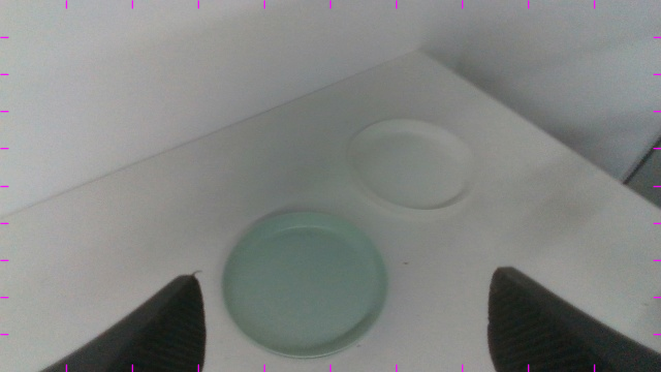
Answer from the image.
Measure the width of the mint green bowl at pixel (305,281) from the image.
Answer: ~18cm
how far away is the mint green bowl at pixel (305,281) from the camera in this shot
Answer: ~55cm
